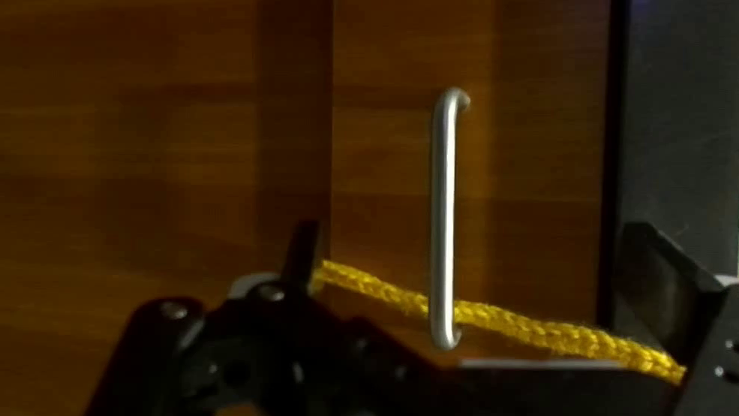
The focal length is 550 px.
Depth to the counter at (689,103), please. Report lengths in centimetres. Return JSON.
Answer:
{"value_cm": 19.1}
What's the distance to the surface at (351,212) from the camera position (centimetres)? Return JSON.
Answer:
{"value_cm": 24.6}
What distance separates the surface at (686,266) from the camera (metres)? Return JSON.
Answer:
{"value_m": 0.131}
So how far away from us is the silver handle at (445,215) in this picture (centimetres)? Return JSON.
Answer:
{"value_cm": 20.8}
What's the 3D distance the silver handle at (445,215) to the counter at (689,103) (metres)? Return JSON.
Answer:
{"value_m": 0.094}
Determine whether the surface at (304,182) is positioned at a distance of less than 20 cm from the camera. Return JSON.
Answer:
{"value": false}
